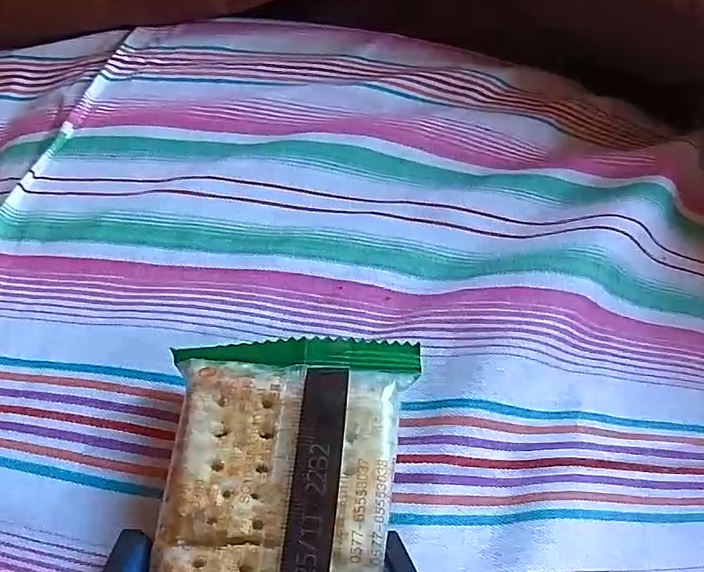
### Looking at this photo, what's the depth of the point at <387, 170>?
~19.5 centimeters

### how far away is the point at <67, 429> from the camera in this shot
~12.1 centimeters

### State how much farther from the camera the point at <192, 243> is than the point at <515, 498>.
~3.5 centimeters

### Camera distance of the point at <243, 210>?
~17.4 centimeters

### Estimate the real-world distance between the point at <192, 243> and the point at <522, 155>.
~13.7 centimeters

